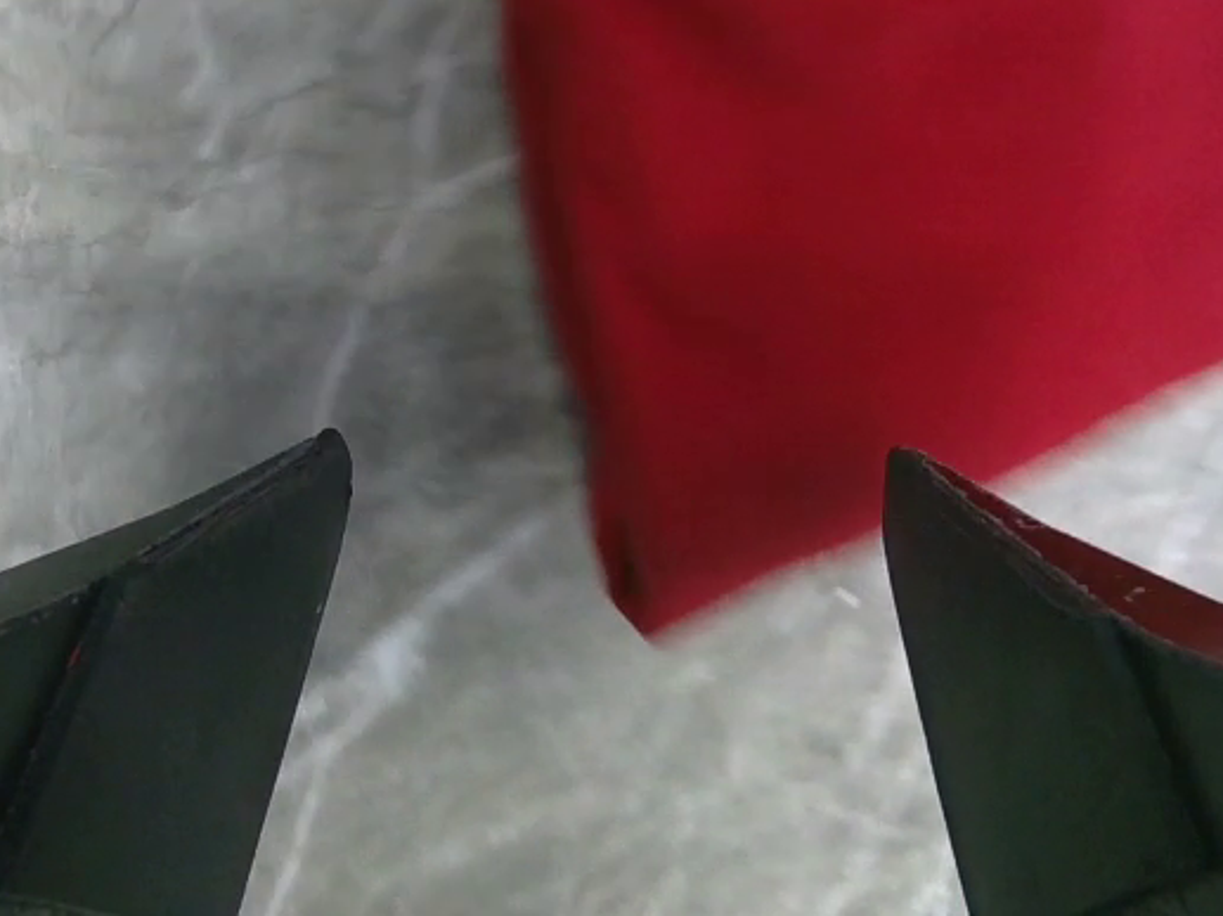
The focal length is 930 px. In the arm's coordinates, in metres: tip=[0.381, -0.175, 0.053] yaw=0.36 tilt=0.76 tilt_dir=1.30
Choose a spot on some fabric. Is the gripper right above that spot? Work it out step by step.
Fabric: pixel (954, 110)
Where the gripper would land: (518, 387)
Error right in the picture ~ 0.101 m
Error up in the picture ~ 0.053 m
Picture right, in the arm's axes = (cos(yaw), sin(yaw)) = (cos(0.36), sin(0.36)) = (0.936, 0.352)
Picture up, in the arm's axes = (-sin(yaw), cos(yaw)) = (-0.352, 0.936)
Move = error right * picture right + error up * picture up = 0.101 * (0.936, 0.352) + 0.053 * (-0.352, 0.936) = (0.076, 0.085) m
Target = tip + move = (0.381, -0.175) + (0.076, 0.085) = (0.457, -0.090) m
Length of the move = sqrt(0.076**2 + 0.085**2) = 0.114 m
Lined up (within 0.02 m)? 0.114 >= 0.02, so no
